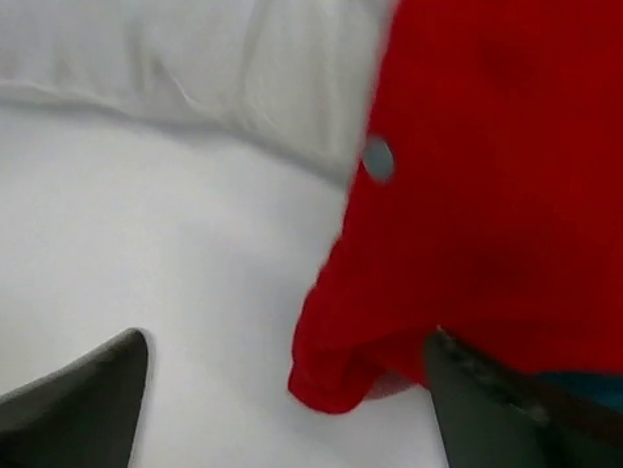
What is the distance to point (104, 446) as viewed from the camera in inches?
4.34

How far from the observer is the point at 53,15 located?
0.40 m

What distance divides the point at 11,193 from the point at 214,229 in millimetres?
186

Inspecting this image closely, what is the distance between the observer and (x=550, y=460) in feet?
0.26

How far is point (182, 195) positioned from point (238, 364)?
115 millimetres

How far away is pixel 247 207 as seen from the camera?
12.76 inches

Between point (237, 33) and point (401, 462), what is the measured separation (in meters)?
0.28

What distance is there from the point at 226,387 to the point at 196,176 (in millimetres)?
135

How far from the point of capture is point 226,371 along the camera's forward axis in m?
0.32

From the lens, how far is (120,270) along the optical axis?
1.157 feet

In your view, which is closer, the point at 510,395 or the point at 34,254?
the point at 510,395

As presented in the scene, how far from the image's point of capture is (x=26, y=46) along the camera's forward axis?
405 millimetres

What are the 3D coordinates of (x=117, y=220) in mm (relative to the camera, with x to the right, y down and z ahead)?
(-135, -9, 358)

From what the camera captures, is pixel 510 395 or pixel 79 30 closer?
pixel 510 395

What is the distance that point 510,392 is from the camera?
97mm

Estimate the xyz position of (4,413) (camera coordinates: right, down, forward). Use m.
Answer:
(-0.052, 0.031, 0.085)
